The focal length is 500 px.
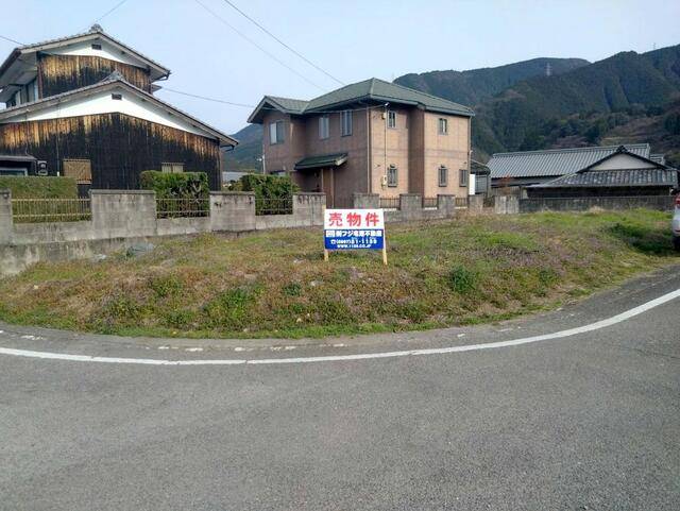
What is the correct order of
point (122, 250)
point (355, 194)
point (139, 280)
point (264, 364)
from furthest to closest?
point (355, 194)
point (122, 250)
point (139, 280)
point (264, 364)

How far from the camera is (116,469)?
3055mm

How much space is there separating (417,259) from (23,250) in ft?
27.1

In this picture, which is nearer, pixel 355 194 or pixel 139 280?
pixel 139 280

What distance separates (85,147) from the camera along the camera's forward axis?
64.3 feet

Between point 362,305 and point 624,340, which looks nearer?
point 624,340

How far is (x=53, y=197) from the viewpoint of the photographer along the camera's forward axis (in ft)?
41.5

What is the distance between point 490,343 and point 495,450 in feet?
7.95

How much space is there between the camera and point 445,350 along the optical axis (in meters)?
5.29

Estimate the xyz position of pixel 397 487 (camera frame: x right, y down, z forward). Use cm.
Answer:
(33, 130, 281)

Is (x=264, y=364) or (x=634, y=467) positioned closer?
(x=634, y=467)

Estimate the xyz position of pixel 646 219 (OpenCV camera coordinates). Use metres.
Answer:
(11.81, -1.39, 19.27)

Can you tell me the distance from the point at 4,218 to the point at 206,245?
431cm

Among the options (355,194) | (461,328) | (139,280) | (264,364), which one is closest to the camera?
(264,364)

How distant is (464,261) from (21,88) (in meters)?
27.4

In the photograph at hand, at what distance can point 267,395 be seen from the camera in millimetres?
4156

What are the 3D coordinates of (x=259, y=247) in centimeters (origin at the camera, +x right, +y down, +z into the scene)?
(-191, -20, 1190)

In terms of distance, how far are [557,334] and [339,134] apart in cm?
2506

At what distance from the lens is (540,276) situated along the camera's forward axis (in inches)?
327

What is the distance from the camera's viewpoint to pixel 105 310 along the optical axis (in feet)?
22.1

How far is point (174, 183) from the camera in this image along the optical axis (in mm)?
14484

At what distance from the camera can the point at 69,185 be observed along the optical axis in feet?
42.5

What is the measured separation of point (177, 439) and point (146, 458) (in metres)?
0.28
